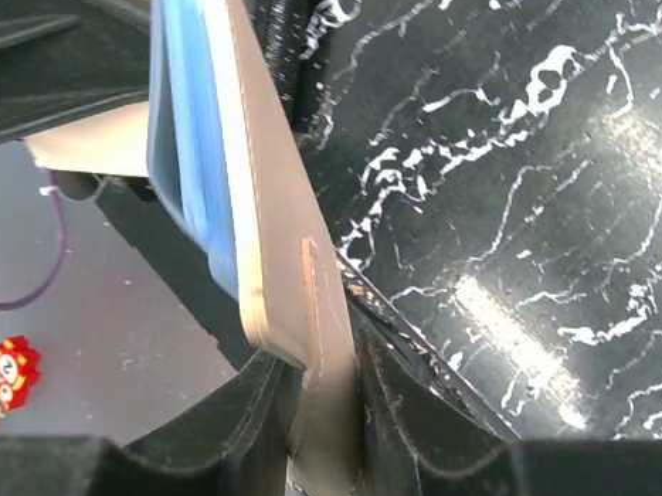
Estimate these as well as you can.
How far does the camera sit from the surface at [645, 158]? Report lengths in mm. 331 mm
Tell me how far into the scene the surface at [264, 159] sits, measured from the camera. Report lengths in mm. 95 mm
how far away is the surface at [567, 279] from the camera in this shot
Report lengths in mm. 351 mm
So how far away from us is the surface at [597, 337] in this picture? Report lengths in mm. 344 mm
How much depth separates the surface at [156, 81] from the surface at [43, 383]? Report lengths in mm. 476 mm
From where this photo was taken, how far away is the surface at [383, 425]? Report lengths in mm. 88 mm
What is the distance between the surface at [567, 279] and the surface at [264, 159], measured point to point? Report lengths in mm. 305 mm
